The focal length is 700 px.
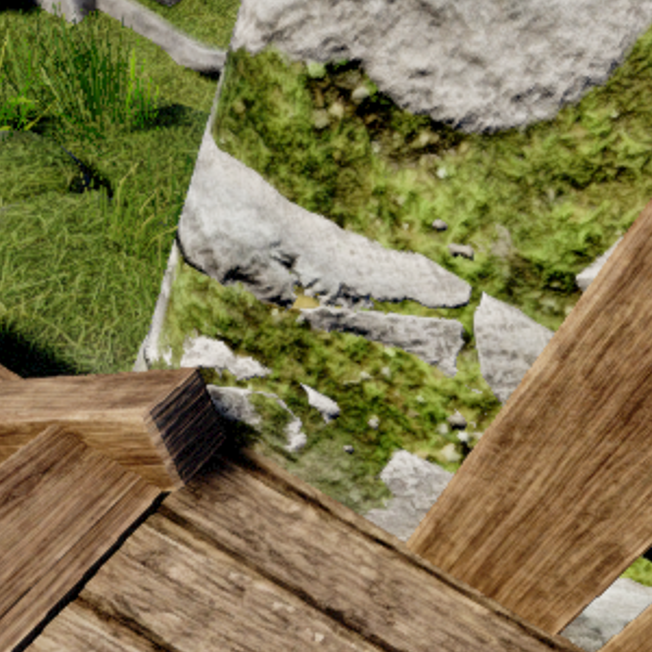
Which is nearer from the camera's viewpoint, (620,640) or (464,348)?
(464,348)

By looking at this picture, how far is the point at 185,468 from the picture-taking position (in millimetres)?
1521

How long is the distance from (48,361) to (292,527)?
2.24 m

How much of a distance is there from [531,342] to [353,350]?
0.38m

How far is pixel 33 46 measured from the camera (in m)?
6.46

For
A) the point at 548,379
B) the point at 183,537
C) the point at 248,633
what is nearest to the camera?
the point at 548,379

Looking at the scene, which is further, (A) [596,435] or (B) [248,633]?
(B) [248,633]

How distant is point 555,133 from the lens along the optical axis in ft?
3.57

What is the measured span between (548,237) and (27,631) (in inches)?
43.1

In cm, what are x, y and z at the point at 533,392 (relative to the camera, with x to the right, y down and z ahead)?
(41, 13, 131)

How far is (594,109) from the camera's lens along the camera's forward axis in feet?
3.43

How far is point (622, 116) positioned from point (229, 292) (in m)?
0.87

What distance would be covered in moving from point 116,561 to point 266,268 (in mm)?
635

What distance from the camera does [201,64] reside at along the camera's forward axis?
616cm

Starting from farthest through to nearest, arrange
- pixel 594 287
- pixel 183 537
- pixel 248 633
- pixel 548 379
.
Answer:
pixel 183 537 → pixel 248 633 → pixel 548 379 → pixel 594 287

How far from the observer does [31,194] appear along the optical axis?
162 inches

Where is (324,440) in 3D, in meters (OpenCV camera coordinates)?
(0.01, 0.26, 1.61)

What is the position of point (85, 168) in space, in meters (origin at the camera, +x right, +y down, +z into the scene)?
(-1.46, -0.99, 4.67)

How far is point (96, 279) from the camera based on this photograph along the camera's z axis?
3665mm

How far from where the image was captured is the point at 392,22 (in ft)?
3.69

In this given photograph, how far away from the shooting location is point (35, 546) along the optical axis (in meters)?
1.35

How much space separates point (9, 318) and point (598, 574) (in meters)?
2.95

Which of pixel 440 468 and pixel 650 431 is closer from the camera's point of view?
pixel 650 431
